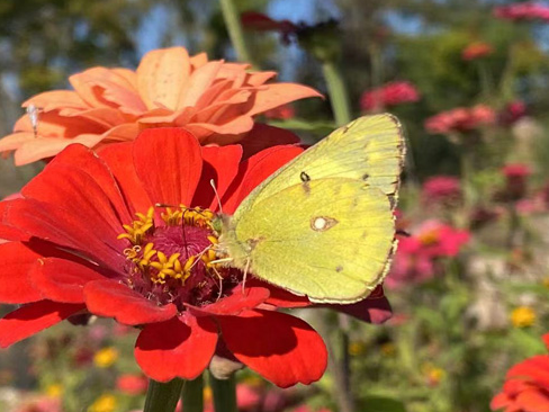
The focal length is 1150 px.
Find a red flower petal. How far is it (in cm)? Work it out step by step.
Location: (64, 230)
Endpoints: (8, 204), (125, 260)
Span in pixels = sqrt((125 - 8)**2 + (260 - 204)**2) = 130 px
Real span ~ 2.3 cm
Distance = focal length * real span / span in pixels = 1150 * 2.3 / 130 = 20.3 cm
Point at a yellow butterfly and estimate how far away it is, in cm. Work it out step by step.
Location: (325, 215)
Endpoints: (264, 278), (399, 125)
Span in pixels = sqrt((399 - 264)**2 + (278 - 125)**2) = 204 px
Real span ~ 4.0 cm
Distance = focal length * real span / span in pixels = 1150 * 4.0 / 204 = 22.5 cm
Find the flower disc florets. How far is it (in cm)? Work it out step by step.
Location: (174, 257)
Endpoints: (136, 213), (216, 299)
Span in pixels = sqrt((216 - 136)**2 + (299 - 213)**2) = 117 px
Real span ~ 2.3 cm
Distance = focal length * real span / span in pixels = 1150 * 2.3 / 117 = 22.6 cm
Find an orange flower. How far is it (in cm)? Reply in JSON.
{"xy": [149, 104], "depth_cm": 23.9}
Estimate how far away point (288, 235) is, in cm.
22.7
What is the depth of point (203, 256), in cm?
22.1
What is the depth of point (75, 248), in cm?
20.9
